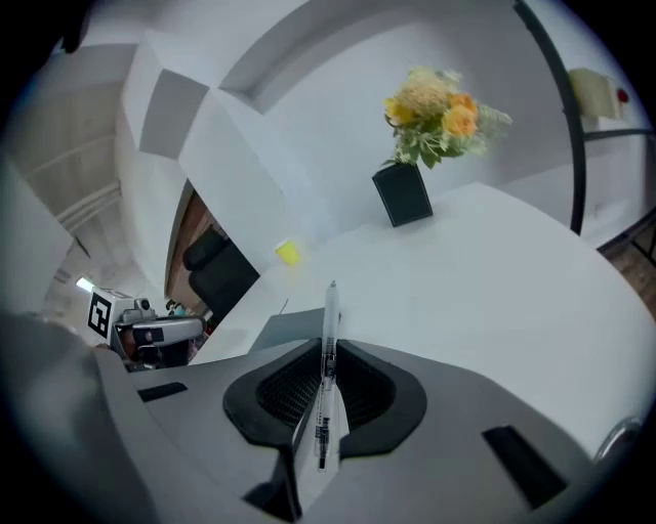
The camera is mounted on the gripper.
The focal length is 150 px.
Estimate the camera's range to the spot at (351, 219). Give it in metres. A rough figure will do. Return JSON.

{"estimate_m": 0.61}

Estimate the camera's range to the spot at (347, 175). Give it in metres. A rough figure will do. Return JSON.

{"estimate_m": 0.51}

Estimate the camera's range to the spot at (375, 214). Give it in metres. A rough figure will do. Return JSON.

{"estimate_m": 0.56}

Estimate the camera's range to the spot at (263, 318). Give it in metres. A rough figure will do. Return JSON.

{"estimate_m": 0.31}

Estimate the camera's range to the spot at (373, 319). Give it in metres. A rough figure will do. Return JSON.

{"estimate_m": 0.16}

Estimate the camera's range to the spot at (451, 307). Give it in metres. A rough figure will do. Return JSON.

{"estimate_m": 0.12}

